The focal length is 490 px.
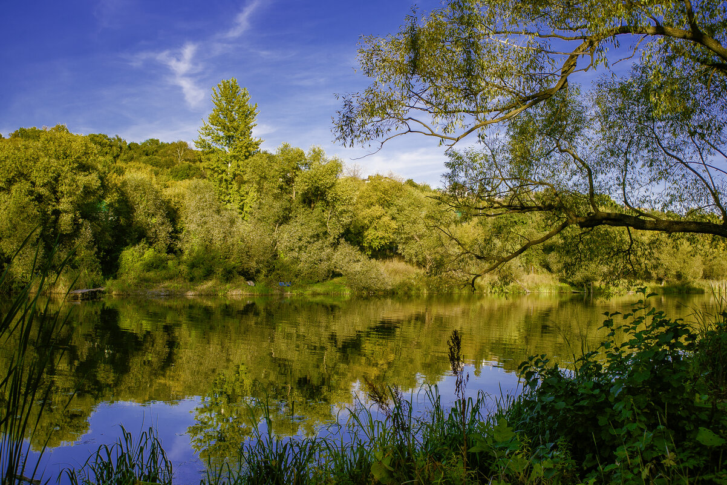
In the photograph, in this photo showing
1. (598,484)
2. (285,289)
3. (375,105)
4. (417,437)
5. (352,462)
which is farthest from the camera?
(285,289)

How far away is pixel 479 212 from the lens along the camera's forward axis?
10.4 metres

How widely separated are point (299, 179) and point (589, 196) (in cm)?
2744

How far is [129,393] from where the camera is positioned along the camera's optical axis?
9.27 metres

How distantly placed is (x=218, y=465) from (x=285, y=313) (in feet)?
52.7

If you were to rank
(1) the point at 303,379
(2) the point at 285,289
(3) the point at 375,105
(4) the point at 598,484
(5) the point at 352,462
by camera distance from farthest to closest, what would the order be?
(2) the point at 285,289, (1) the point at 303,379, (3) the point at 375,105, (5) the point at 352,462, (4) the point at 598,484

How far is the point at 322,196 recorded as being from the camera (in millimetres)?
35875

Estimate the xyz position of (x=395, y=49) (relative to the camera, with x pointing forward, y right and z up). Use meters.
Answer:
(8.05, 0.53, 3.16)

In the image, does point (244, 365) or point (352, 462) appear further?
point (244, 365)

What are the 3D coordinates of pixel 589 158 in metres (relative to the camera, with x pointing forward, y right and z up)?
(10.07, 4.63, 1.72)

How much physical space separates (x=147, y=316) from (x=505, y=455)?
19.1 meters

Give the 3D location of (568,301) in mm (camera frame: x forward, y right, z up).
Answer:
(30422, 12712, -3632)

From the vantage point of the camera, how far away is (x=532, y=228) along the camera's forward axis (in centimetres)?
1435

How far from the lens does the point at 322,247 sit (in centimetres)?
3309

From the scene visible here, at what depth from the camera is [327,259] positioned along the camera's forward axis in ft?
108

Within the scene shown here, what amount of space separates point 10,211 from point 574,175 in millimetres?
24756

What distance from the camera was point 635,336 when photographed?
3.64 m

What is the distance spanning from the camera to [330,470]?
403cm

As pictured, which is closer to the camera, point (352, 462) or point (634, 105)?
point (352, 462)

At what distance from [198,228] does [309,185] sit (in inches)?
326

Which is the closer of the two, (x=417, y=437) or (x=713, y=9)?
(x=417, y=437)

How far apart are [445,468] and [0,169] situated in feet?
91.6

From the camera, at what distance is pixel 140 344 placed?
45.3 ft
